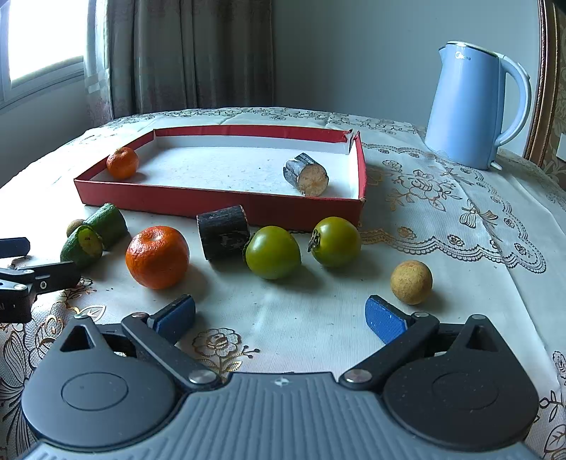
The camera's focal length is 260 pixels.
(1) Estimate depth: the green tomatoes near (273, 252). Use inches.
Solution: Approximately 6.3 in.
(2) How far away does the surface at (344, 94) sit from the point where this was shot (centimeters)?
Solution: Approximately 107.7 cm.
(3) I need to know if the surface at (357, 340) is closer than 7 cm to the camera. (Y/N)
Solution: N.
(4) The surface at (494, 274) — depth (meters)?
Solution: Approximately 0.171 m.
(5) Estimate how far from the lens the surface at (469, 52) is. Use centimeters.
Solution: Approximately 28.0 cm.
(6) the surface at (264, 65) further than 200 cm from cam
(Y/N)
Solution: N.
